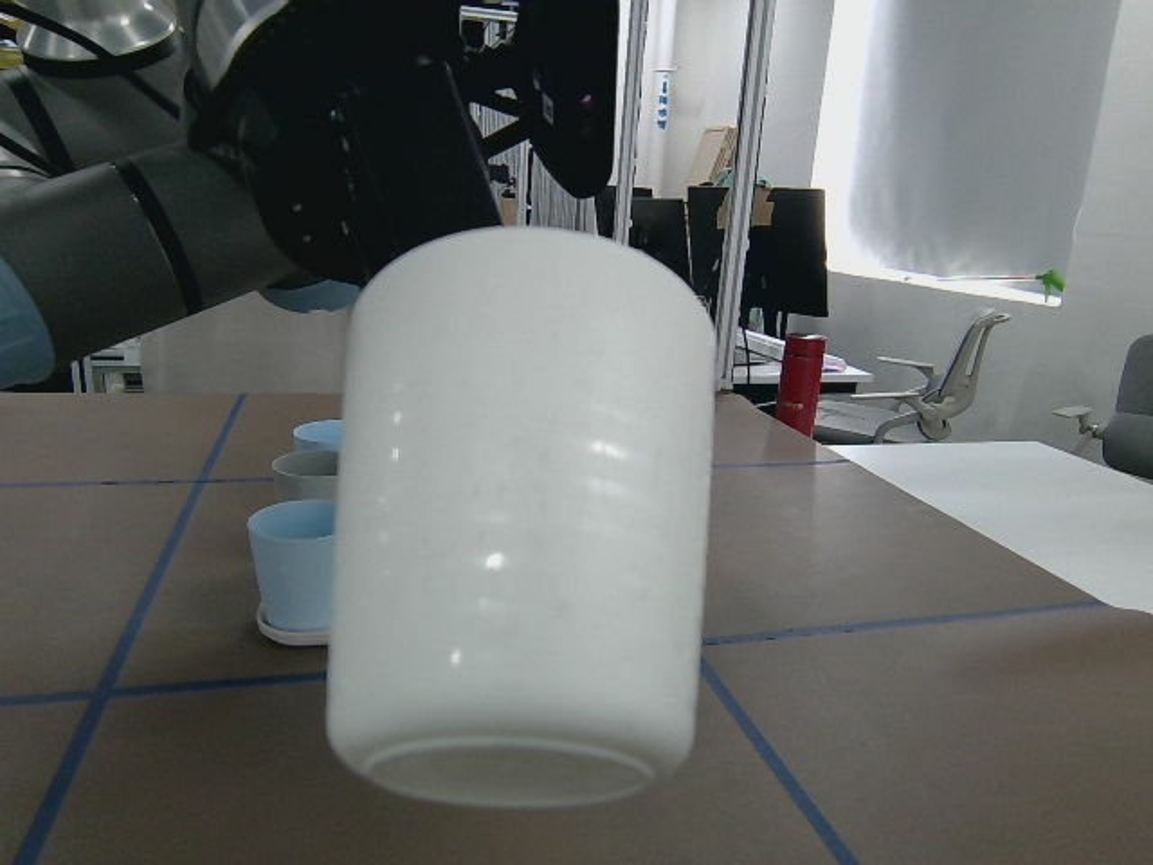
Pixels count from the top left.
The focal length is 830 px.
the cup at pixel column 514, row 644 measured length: 118 mm.
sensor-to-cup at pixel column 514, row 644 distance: 142 mm.
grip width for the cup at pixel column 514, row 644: 75 mm.
